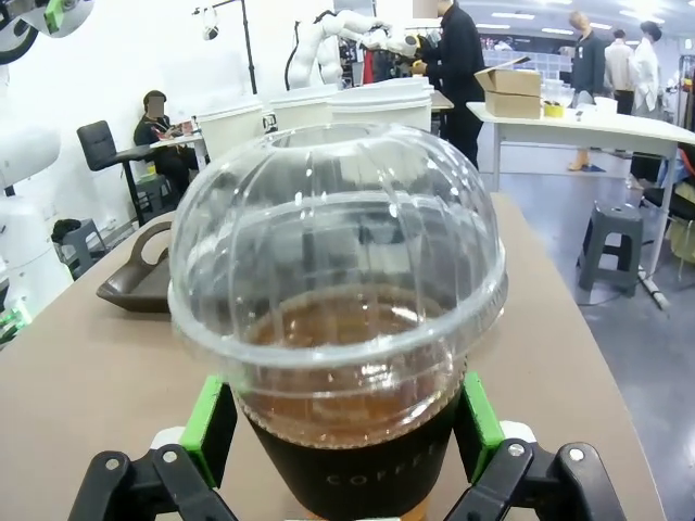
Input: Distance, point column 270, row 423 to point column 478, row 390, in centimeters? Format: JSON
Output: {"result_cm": 6.5}
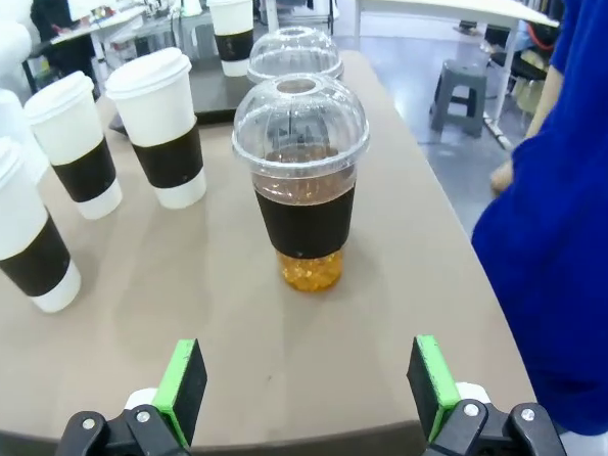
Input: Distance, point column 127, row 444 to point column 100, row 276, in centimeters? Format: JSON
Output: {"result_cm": 31.5}
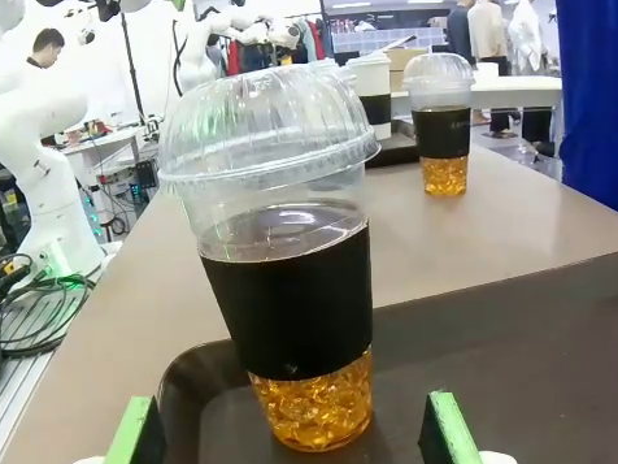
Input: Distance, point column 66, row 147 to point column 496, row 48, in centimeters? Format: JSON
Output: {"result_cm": 414.3}
